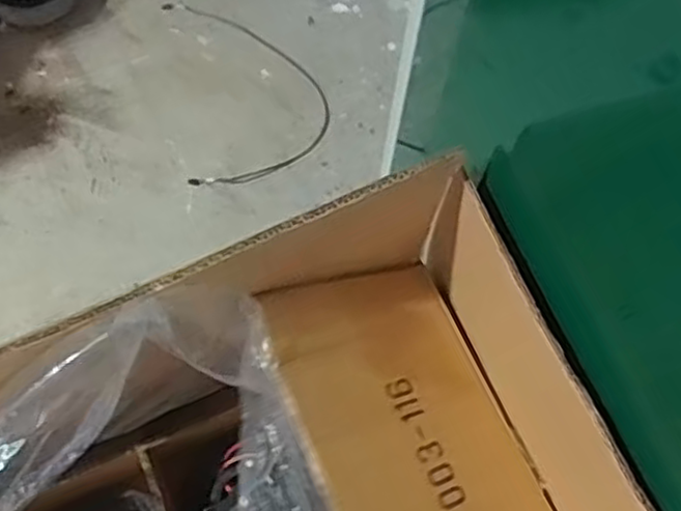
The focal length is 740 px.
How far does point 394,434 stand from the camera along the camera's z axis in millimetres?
525

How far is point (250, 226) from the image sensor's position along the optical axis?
1064 mm

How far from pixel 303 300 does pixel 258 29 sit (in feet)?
2.56

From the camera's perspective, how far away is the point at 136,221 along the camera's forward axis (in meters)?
1.06

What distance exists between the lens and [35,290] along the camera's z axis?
3.315 ft

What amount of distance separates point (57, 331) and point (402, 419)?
9.86 inches

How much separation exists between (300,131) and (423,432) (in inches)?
26.83

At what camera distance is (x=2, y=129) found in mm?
1102

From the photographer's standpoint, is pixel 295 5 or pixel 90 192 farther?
pixel 295 5

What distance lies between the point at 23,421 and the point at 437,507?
27.8 centimetres

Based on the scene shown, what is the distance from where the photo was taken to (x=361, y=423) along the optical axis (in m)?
0.51

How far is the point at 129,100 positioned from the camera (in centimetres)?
113.2

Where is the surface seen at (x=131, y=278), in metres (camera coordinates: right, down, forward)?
(-0.292, 0.032, 1.024)

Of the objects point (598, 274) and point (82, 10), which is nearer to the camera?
point (598, 274)

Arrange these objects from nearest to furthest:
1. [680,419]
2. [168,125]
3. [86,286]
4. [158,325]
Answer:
[158,325] → [680,419] → [86,286] → [168,125]

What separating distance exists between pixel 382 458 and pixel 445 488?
0.182 feet

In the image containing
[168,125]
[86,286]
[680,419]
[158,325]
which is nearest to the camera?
[158,325]

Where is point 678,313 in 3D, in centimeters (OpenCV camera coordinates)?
(23.4, 4.0, 51.3)

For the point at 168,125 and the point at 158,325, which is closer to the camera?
the point at 158,325

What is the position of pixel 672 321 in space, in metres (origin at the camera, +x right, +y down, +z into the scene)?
(0.231, 0.046, 0.516)

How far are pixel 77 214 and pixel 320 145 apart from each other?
1.218ft

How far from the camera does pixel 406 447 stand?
0.53m

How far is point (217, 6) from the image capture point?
1.21 m
